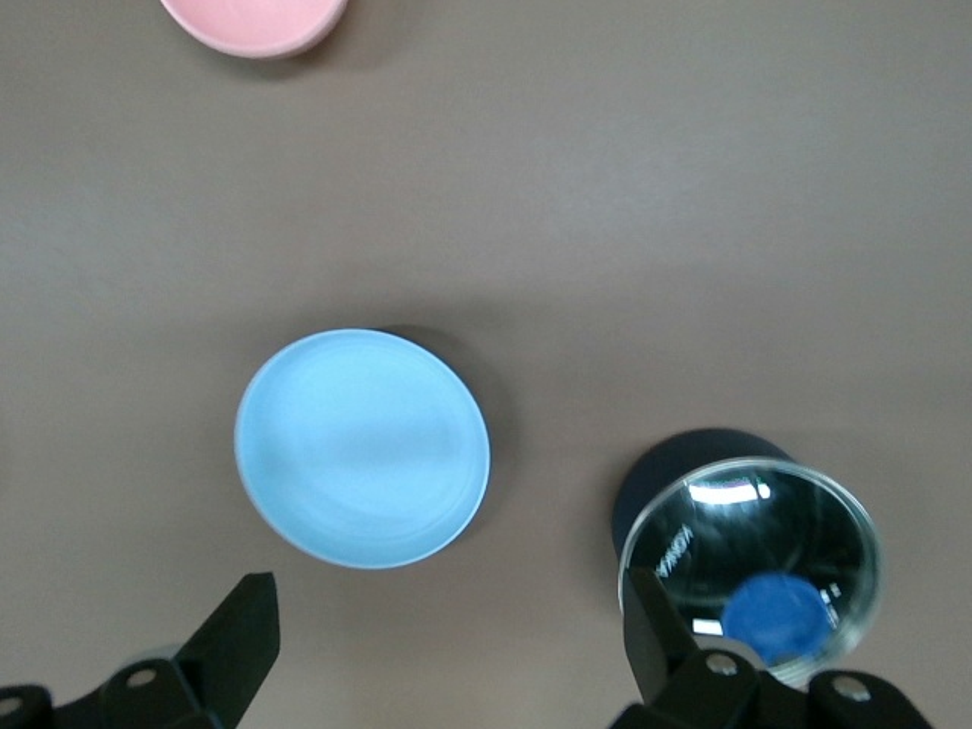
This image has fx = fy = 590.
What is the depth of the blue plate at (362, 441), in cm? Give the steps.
Physical size ≈ 19.8 cm
Edges: (236, 448), (488, 448)
Apparent size = 488 − 236 = 252 px
Distance from the camera = focal length × physical size / apparent size = 590 × 19.8 / 252 = 46.4 cm
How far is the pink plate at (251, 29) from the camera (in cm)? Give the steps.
Physical size ≈ 9.6 cm
Edges: (184, 28), (331, 28)
Apparent size = 331 − 184 = 147 px
Distance from the camera = focal length × physical size / apparent size = 590 × 9.6 / 147 = 38.5 cm
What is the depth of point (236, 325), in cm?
47.1
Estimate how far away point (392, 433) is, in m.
0.475
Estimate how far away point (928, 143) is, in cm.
40.5
